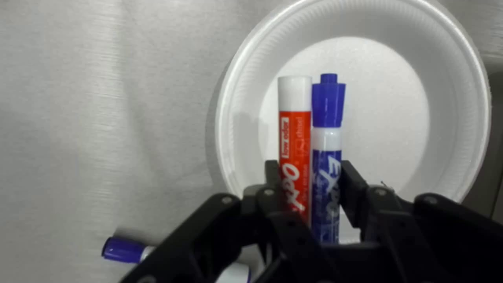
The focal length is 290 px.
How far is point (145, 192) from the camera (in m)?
0.25
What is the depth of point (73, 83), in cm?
23.1
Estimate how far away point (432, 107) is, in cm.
25.0
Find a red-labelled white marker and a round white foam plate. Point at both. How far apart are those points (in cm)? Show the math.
Red-labelled white marker: at (295, 149), depth ≈ 15.5 cm
Round white foam plate: at (387, 94), depth ≈ 25.0 cm
Difference across the image ≈ 10.4 cm
Depth difference = 25.0 − 15.5 = 9.5 cm
Total distance = √(difference across the image² + depth difference²) = √(10.4² + 9.5²) = 14.1 cm
